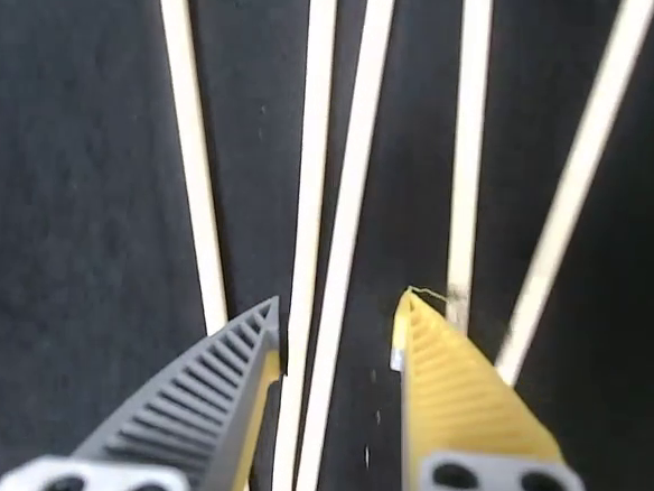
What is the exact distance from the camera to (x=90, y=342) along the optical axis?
14.0cm

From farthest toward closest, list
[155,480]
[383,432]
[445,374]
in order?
[383,432] > [445,374] > [155,480]

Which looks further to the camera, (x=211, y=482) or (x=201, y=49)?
(x=201, y=49)

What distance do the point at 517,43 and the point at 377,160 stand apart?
0.128 feet

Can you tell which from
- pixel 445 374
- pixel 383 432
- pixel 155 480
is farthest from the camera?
pixel 383 432

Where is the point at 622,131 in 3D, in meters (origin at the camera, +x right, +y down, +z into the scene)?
(0.067, -0.026, 0.118)

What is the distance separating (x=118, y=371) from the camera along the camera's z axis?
143 millimetres

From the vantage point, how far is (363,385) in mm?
141

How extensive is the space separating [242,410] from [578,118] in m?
0.10

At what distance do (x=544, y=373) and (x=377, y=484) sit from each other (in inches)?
2.28

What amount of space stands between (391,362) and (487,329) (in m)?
0.03

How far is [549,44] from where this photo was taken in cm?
11.1

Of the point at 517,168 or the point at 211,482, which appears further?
the point at 517,168

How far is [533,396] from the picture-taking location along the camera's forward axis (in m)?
0.14

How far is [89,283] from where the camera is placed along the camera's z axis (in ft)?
0.44

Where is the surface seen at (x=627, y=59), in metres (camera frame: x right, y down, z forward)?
(0.065, -0.040, 0.112)

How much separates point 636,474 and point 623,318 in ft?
0.17

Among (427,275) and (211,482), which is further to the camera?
(427,275)

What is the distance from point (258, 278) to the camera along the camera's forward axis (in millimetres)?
135

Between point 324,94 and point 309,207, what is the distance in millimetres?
28

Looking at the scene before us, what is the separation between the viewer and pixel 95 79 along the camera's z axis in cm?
11.9

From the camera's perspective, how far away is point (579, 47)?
0.364ft

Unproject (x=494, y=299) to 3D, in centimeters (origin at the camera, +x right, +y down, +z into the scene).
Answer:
(4.2, 1.4, 13.1)
